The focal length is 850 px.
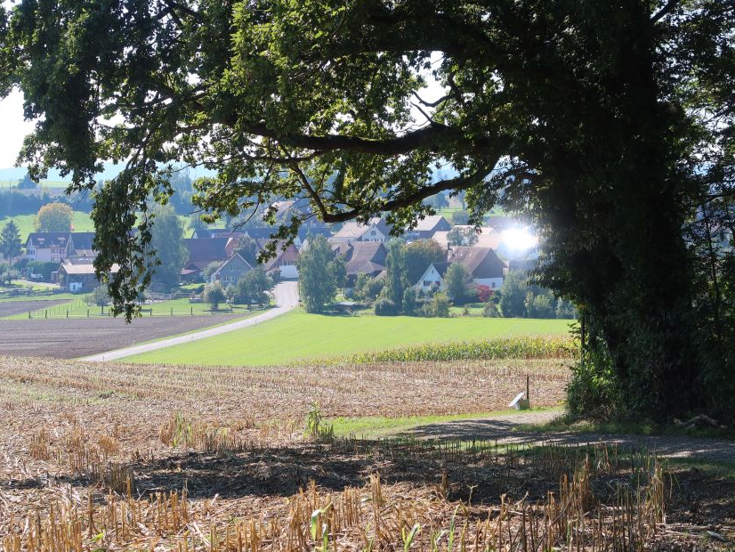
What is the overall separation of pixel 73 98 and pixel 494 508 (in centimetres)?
1172

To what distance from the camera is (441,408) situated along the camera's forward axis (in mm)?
25149

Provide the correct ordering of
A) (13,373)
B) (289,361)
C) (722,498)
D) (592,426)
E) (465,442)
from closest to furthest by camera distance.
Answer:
(722,498), (465,442), (592,426), (13,373), (289,361)

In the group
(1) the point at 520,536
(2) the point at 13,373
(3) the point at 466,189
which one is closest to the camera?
(1) the point at 520,536

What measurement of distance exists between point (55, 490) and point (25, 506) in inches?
30.6

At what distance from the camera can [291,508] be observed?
7.01 meters

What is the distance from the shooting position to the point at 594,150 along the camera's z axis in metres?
16.3

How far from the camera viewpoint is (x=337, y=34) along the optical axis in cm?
1463

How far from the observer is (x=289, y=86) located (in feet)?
47.2

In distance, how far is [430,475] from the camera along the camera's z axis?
928 centimetres

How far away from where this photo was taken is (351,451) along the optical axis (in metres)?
12.2

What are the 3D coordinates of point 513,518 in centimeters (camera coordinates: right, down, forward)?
(119, 197, 697)

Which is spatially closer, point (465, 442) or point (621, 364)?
point (465, 442)

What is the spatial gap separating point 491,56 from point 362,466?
8647 millimetres

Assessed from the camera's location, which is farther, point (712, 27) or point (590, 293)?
point (590, 293)

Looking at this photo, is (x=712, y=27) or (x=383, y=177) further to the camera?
(x=383, y=177)

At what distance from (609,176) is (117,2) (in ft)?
32.0

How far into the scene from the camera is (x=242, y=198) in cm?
2223

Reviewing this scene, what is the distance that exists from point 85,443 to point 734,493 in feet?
35.3

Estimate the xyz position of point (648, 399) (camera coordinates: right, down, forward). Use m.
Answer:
(5.48, 2.40, 16.71)

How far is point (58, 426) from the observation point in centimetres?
1821

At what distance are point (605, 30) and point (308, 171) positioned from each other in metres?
9.85

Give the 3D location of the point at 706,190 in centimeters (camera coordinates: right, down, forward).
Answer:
(613, -156, 1543)
